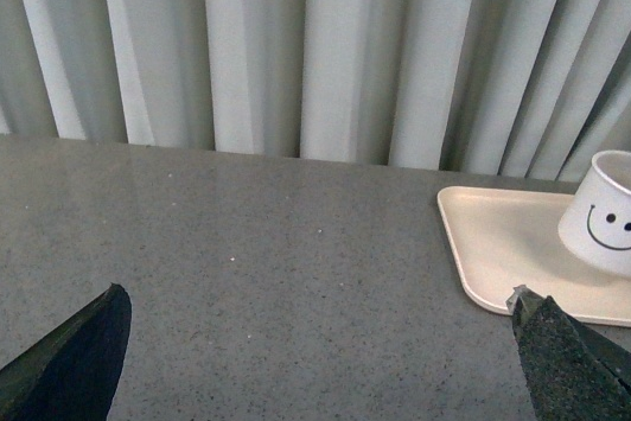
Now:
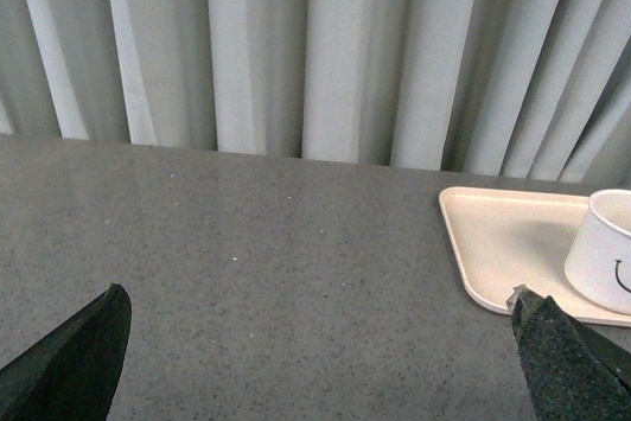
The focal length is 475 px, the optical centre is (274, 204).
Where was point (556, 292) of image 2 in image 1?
[556, 291]
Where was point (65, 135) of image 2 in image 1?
[62, 136]
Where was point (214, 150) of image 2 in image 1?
[211, 149]
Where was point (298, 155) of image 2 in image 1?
[296, 155]
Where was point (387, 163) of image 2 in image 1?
[385, 162]
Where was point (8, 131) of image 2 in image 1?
[5, 131]
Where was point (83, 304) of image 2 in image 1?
[80, 305]
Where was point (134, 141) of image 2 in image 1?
[132, 141]
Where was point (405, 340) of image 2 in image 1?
[403, 341]
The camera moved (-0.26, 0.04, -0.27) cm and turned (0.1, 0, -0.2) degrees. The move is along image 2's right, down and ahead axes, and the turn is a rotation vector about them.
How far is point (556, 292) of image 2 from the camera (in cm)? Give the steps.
In image 1: (556, 291)
Lens distortion: small
Corrected for the turn = (556, 291) rotated by (-0.1, 0, 0.2) degrees = (556, 293)
Parallax in y = 293 - 292 = 1 px, too small to triangulate
Estimated depth ≈ 45.5 cm
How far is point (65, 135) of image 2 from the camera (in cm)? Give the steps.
In image 1: (62, 136)
Lens distortion: small
Corrected for the turn = (62, 136) rotated by (-0.1, 0, 0.2) degrees = (62, 136)
Parallax in x = 62 - 65 = -3 px, too small to triangulate
Estimated depth ≈ 74.2 cm
